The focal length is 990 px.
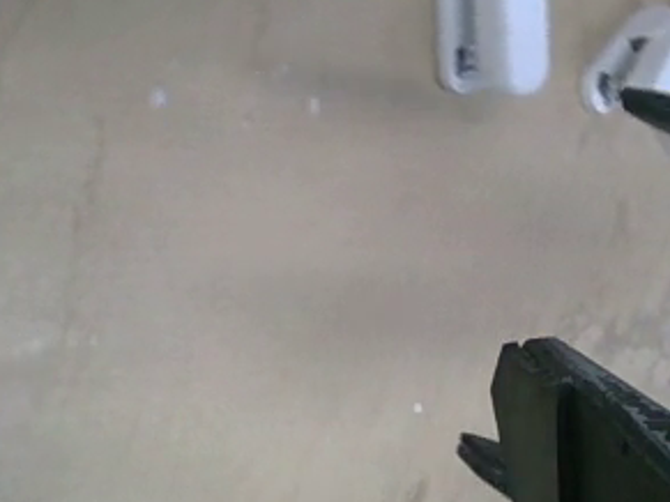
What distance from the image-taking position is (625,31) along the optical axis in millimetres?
512

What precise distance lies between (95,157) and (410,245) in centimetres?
16.6

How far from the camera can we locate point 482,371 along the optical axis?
504 millimetres

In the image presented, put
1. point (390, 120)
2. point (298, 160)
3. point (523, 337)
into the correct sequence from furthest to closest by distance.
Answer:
point (523, 337)
point (390, 120)
point (298, 160)

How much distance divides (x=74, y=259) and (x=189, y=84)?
0.073 meters

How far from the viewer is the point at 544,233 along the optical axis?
0.513 metres

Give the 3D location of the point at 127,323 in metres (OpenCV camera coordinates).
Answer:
(-0.074, 0.025, 0.353)

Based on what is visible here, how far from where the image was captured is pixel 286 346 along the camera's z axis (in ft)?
1.344

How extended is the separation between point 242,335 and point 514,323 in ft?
0.579

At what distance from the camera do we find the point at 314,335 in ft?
1.371

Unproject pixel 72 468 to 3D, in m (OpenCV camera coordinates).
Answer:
(-0.094, 0.077, 0.354)

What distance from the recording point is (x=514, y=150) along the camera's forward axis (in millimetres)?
479

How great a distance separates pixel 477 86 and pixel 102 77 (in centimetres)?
18.5

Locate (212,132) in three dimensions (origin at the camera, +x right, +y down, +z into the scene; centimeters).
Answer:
(-4.5, -4.4, 35.8)

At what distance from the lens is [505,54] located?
1.307 feet

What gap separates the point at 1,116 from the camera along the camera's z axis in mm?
303

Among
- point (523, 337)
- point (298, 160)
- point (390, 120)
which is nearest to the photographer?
point (298, 160)

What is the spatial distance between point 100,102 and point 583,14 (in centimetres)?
27.2

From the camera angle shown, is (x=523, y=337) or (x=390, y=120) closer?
(x=390, y=120)

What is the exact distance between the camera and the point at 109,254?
0.341 metres

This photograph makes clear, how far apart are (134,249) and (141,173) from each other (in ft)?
0.089

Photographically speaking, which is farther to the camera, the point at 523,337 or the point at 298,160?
the point at 523,337
